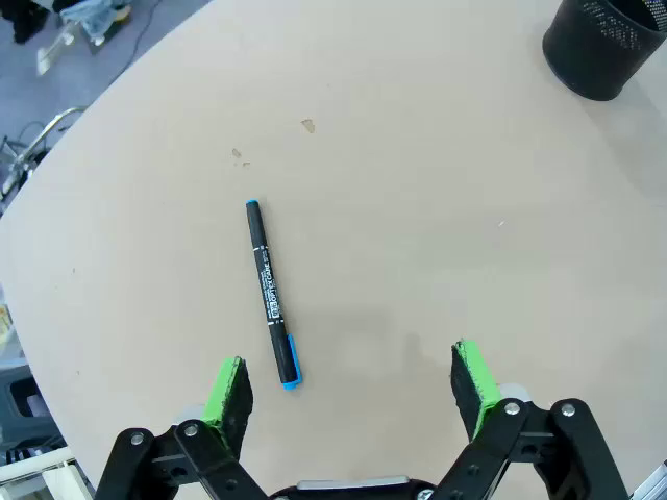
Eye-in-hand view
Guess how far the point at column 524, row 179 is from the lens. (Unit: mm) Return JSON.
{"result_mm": 236}
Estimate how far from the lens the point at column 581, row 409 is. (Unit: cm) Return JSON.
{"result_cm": 8.6}
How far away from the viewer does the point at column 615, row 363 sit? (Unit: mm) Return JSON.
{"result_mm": 211}
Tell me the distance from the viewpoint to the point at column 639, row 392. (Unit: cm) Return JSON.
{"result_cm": 20.4}
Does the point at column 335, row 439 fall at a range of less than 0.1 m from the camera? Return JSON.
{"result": false}
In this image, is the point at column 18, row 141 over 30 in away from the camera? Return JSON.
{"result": true}
